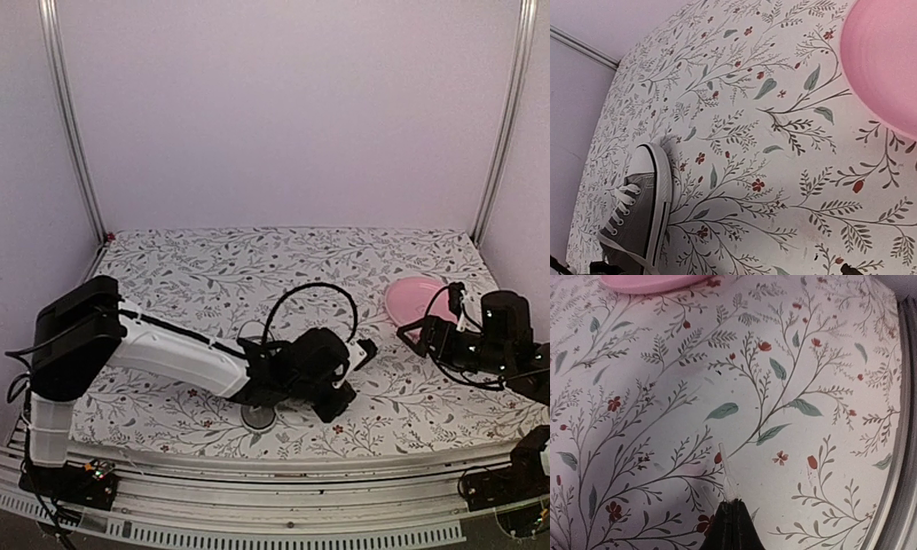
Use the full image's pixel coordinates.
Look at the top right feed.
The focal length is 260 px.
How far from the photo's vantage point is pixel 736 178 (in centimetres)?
28.1

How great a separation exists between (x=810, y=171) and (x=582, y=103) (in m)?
0.832

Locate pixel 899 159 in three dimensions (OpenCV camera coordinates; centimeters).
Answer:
(12.7, 1.5, 17.4)

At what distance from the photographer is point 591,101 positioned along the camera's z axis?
2.705 ft

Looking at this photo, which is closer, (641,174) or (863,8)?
(863,8)

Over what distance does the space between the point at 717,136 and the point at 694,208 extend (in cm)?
9.4

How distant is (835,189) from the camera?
20.2 cm

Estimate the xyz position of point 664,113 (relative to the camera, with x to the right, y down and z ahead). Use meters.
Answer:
(-0.120, -0.043, 0.451)

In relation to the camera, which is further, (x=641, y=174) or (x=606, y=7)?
(x=606, y=7)

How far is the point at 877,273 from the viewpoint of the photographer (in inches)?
6.00

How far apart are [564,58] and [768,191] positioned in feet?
2.836

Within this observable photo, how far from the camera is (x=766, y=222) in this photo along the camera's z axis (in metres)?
0.235

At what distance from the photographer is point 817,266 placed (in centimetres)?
18.6

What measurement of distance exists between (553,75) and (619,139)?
436 millimetres

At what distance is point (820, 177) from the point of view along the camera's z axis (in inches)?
8.49

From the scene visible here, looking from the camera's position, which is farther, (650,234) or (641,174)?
(641,174)

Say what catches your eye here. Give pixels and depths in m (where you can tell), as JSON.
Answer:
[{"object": "grey sneaker", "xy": [636, 210], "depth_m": 0.323}, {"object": "lace", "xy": [642, 261]}]

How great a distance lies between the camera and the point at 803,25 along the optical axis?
29.8 centimetres
